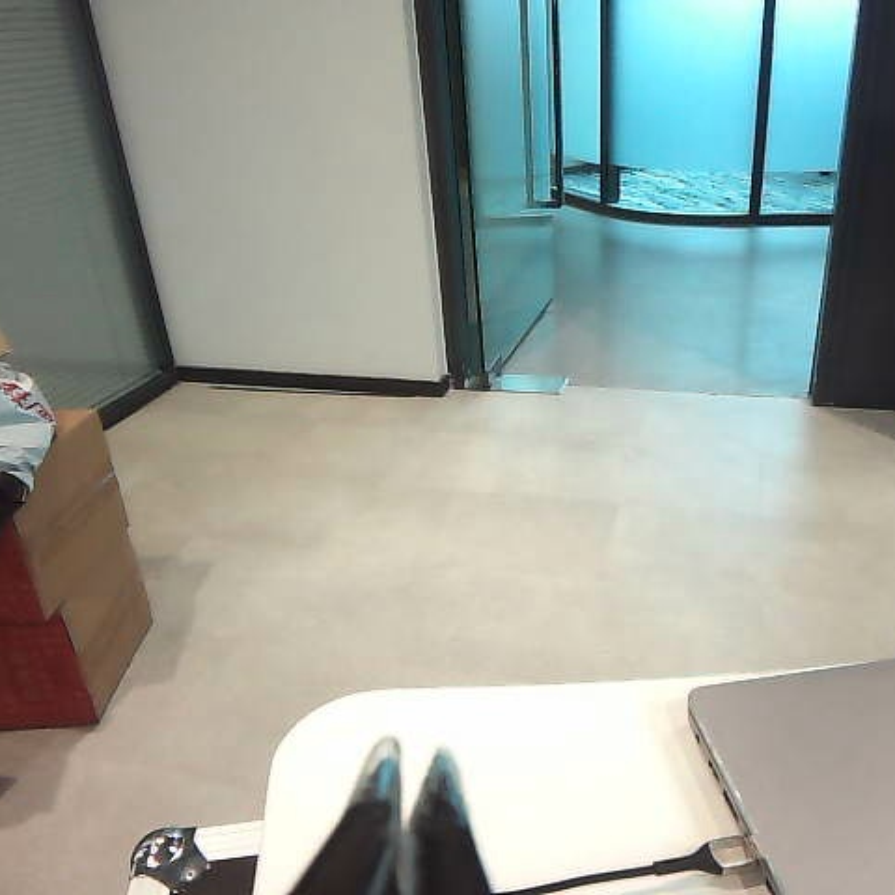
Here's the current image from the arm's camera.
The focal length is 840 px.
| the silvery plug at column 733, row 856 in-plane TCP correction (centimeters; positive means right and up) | 10, -23 |
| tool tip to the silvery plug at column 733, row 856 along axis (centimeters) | 16 |
